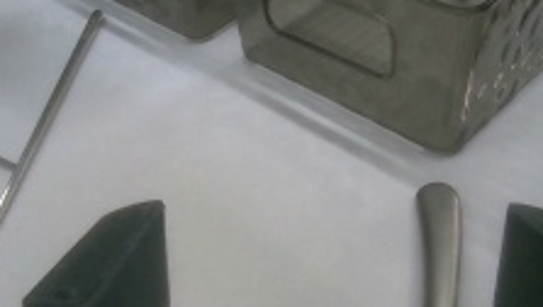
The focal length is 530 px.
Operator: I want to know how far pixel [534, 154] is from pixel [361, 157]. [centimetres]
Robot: approx. 8.1 cm
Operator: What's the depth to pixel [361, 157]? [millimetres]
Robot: approx. 261 mm
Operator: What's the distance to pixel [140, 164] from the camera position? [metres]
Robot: approx. 0.277 m
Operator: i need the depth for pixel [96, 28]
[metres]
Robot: approx. 0.387 m
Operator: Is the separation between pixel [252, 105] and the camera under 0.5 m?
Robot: yes
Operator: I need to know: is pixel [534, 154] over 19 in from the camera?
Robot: no
